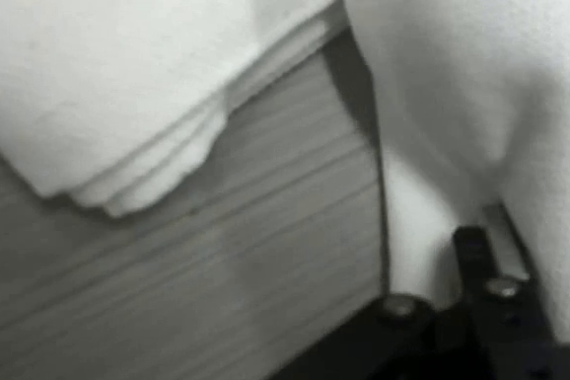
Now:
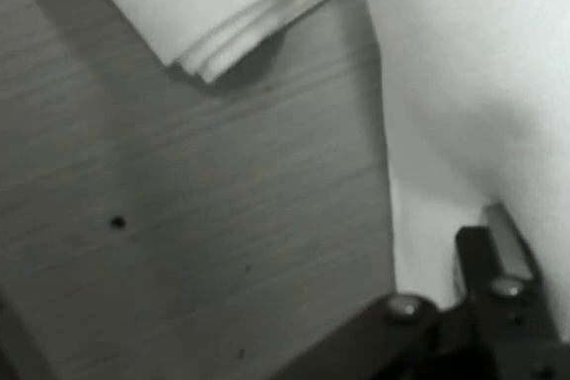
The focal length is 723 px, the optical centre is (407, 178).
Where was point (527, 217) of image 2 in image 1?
moved
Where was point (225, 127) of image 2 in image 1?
[133, 274]
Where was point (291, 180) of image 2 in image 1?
[233, 336]
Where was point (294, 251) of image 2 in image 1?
out of view
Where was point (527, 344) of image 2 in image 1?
on the gripper
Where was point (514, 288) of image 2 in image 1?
on the gripper
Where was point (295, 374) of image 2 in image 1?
on the gripper
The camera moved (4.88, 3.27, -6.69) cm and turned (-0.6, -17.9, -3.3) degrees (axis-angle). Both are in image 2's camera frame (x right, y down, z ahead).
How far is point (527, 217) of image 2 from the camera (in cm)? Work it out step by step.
In image 1: it moved, so can't triangulate
Depth: about 15.2 cm
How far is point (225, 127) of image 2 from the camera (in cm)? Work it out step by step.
In image 1: (133, 274)
Lens distortion: small
Without the rotation = (133, 274) rotated by (0.6, 17.9, 3.3) degrees = (367, 252)
Shift in x = 367 - 225 = 142 px
Pixels from centre = 367 - 407 = -40 px
Depth = (focal length * move right - pixels from centre * move ahead) / shift = (723 * 4.88 - (-40) * (-6.69)) / 142 = (3528.24 - 267.6) / 142 = 3260.64 / 142 = 23.0 cm
